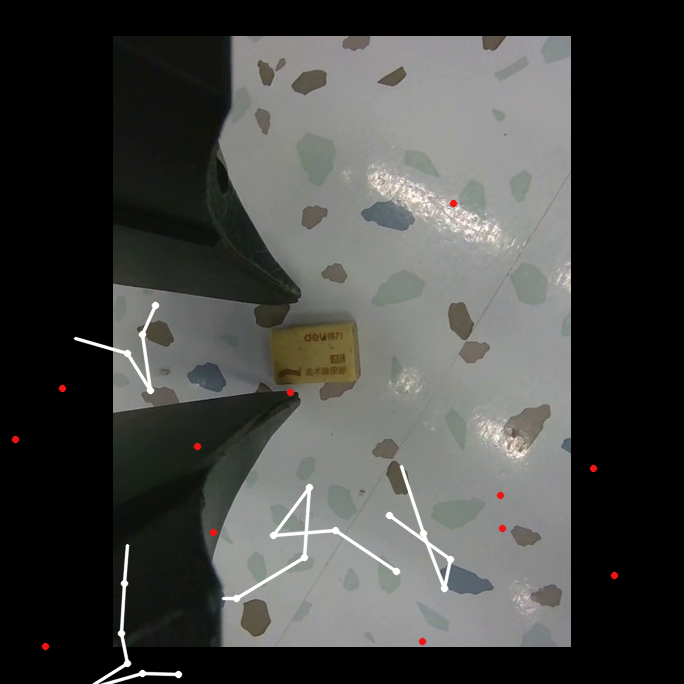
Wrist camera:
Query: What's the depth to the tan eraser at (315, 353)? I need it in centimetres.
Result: ~14.0 cm.
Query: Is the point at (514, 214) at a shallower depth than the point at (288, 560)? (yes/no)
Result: Yes.
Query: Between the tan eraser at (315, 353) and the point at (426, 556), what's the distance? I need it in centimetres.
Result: ~9.4 cm.
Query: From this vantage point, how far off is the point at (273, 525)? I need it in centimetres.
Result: ~16.5 cm.
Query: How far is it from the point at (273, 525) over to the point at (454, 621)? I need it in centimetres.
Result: ~8.3 cm.
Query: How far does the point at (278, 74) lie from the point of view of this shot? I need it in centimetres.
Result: ~14.7 cm.
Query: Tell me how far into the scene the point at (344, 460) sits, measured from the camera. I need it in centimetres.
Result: ~15.5 cm.
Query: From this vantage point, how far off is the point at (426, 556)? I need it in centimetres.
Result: ~15.1 cm.
